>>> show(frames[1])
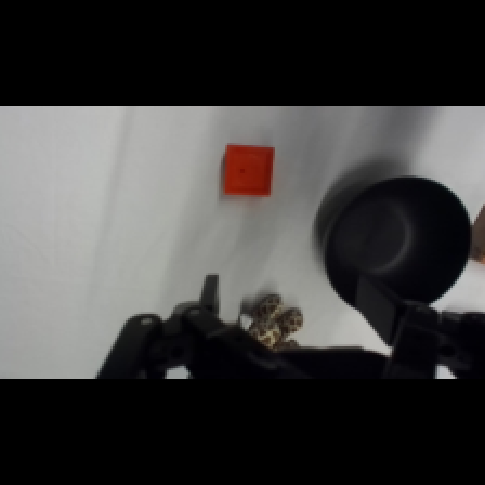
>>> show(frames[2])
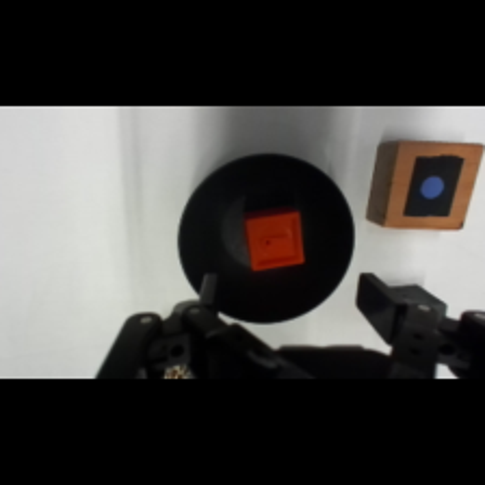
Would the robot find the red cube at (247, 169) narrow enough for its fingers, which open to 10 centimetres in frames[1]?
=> Yes
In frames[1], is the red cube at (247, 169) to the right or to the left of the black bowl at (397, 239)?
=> Left
